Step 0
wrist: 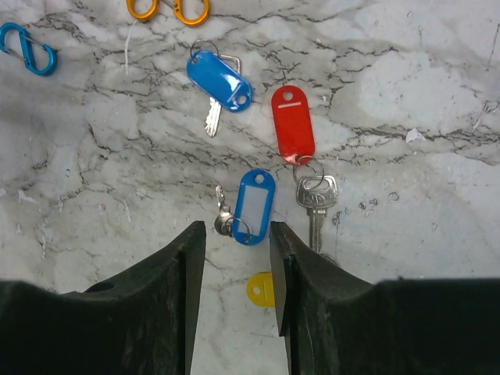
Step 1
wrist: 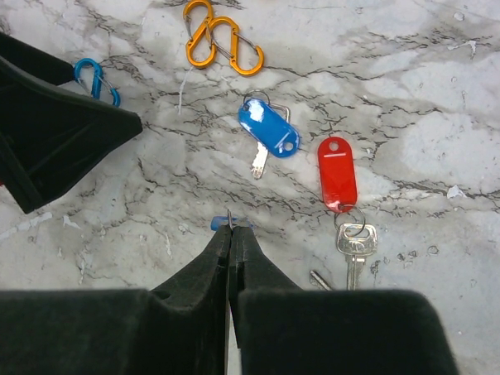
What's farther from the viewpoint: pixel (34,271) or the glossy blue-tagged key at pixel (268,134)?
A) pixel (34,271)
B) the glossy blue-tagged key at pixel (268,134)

A

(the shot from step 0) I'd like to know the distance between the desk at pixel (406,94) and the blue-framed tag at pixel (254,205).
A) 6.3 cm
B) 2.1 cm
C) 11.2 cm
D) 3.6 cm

C

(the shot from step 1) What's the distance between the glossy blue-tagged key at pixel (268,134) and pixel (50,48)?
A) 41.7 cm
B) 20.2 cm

B

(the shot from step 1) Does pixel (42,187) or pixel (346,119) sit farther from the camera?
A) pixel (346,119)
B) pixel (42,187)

A

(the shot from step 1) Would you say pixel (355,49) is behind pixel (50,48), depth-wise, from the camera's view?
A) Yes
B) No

B

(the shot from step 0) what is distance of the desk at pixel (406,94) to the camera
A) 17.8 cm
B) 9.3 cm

A

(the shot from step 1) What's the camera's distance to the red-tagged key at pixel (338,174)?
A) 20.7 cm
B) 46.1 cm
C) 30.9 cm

A

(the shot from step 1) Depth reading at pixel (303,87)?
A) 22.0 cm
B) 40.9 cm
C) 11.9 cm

A

